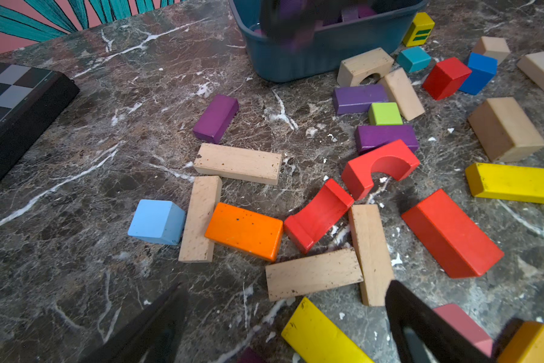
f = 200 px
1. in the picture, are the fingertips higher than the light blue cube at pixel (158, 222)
No
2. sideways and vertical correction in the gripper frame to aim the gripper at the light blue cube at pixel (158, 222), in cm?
10.5 to the left, 2.0 down
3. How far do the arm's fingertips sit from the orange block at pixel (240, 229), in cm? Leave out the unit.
7.9
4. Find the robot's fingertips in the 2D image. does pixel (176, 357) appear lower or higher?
Lower
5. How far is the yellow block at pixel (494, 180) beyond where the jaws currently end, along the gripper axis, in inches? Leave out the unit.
4.2
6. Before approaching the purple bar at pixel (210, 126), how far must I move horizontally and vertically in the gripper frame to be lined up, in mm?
85 to the left, 30 up
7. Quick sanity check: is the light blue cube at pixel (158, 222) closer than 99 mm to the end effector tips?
No
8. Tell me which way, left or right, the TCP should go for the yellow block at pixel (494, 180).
right
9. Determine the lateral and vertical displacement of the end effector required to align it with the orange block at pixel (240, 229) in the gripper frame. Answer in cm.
3.6 to the left, 2.2 down
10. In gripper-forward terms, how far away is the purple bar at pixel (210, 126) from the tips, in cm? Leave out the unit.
16.9
